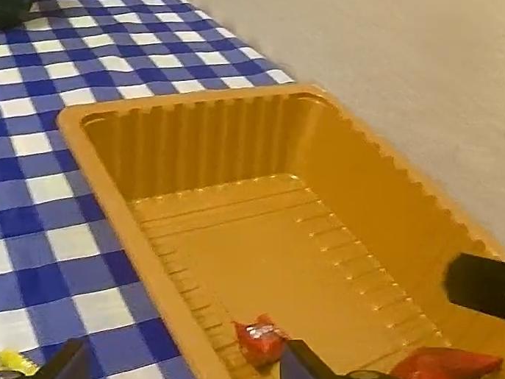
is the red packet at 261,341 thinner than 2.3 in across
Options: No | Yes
Yes
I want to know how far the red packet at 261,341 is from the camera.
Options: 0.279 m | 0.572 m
0.279 m
